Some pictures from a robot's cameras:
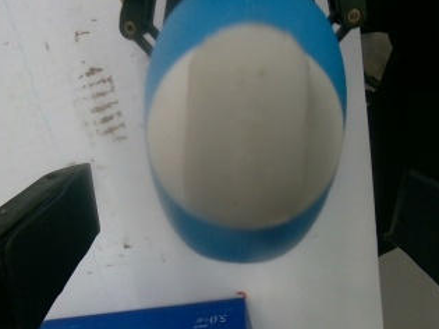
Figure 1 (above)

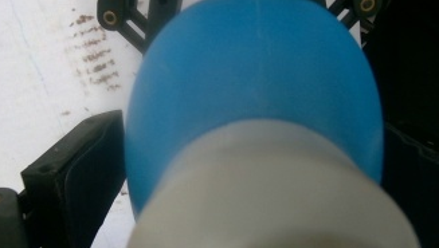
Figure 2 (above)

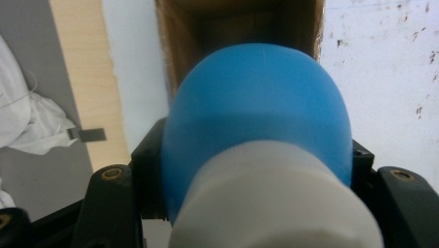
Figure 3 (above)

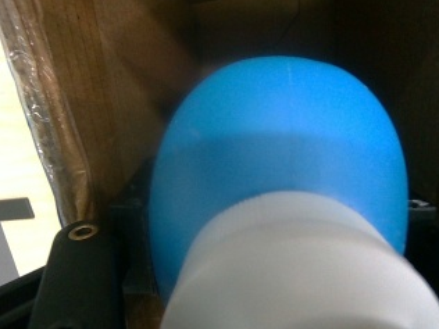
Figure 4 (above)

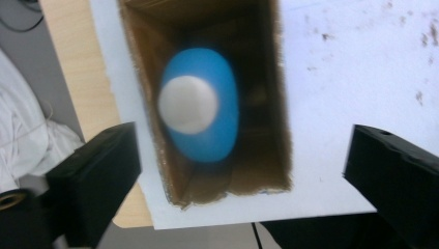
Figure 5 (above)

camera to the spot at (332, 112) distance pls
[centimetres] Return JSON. {"answer_cm": 30.4}
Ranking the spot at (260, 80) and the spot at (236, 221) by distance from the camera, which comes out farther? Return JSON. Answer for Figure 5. {"answer": "spot at (236, 221)"}
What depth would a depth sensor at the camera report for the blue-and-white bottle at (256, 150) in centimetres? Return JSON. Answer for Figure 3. {"answer_cm": 7.1}
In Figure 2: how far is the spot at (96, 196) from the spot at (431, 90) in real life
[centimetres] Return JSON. {"answer_cm": 41.6}
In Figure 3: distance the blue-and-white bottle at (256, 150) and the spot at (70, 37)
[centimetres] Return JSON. {"answer_cm": 37.1}
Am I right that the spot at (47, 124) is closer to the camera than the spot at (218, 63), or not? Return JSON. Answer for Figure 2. {"answer": false}
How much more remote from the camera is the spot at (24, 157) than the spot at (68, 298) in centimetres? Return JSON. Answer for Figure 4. {"answer_cm": 20.7}
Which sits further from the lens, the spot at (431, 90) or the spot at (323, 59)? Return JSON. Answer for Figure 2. {"answer": "spot at (431, 90)"}
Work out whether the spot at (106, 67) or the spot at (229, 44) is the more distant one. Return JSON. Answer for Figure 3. {"answer": "spot at (106, 67)"}
